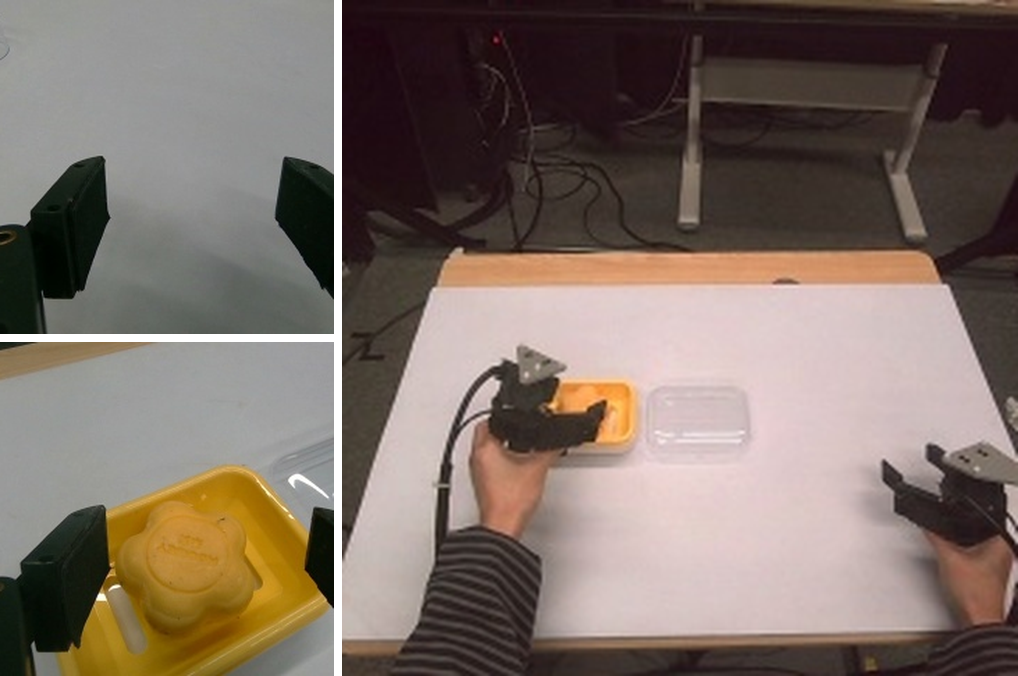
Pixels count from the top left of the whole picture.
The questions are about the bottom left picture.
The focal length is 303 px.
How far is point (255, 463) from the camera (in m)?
0.23
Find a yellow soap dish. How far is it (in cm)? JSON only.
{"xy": [273, 515], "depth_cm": 16.5}
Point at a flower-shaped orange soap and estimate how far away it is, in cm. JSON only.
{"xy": [185, 565], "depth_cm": 13.1}
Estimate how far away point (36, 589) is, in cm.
6.5
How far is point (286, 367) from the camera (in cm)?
29.5
